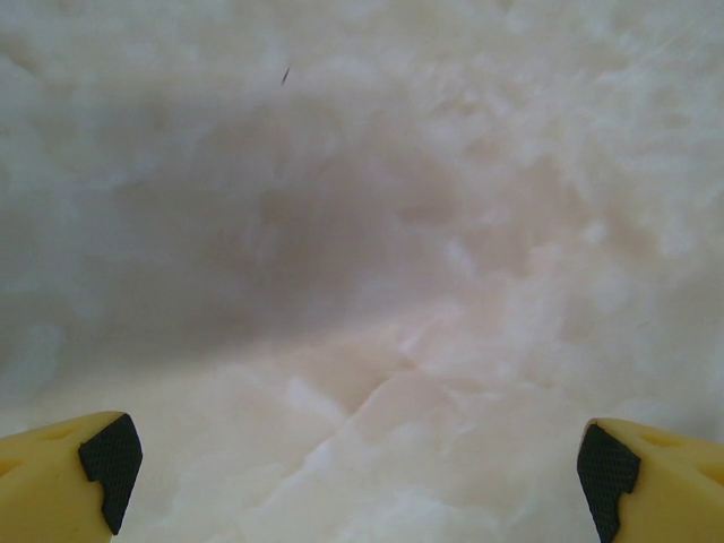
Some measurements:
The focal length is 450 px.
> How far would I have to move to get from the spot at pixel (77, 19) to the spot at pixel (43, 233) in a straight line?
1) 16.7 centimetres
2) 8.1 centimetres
2)
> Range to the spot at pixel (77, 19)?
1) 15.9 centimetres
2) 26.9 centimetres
1)
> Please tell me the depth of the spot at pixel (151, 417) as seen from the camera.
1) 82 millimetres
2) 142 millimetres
2)
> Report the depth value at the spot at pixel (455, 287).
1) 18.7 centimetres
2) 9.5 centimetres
1)
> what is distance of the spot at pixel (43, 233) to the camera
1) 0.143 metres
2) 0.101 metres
1)
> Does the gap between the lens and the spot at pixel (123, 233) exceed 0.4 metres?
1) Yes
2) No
2)
